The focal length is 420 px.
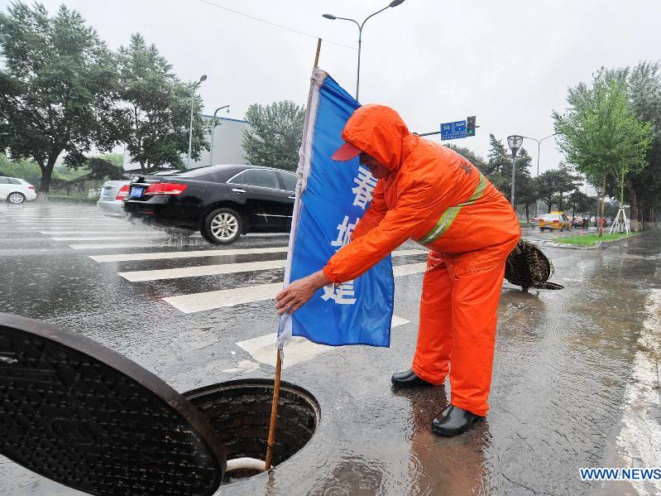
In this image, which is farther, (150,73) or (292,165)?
(292,165)

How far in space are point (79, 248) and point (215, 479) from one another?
6841mm

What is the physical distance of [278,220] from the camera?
8747mm

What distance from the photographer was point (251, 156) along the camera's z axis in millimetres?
45624

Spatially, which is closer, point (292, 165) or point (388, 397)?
point (388, 397)

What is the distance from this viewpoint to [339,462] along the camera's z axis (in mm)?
1738

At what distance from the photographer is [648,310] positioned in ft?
15.0

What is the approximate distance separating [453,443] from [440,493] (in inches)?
15.2

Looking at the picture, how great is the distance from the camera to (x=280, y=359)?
1.89 meters

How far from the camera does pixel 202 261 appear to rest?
6.30 meters

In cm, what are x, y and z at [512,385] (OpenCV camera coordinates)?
(112, 85, 255)

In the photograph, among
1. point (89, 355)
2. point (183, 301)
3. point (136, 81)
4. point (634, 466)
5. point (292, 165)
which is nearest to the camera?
point (89, 355)

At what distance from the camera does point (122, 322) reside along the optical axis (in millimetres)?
3444

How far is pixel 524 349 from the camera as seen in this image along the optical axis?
3201 millimetres

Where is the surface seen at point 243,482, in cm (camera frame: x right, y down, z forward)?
(-33, 89, 159)

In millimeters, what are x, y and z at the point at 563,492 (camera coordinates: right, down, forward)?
(899, 940, 1586)

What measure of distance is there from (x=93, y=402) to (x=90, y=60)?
42.4m

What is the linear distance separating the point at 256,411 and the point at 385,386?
0.78 meters

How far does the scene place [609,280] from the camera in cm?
662

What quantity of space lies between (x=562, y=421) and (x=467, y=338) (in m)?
0.67

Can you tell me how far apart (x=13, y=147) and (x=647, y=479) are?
39.0m

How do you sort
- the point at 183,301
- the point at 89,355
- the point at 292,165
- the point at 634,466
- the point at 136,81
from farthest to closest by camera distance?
the point at 292,165 → the point at 136,81 → the point at 183,301 → the point at 634,466 → the point at 89,355

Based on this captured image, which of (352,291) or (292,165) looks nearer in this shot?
(352,291)
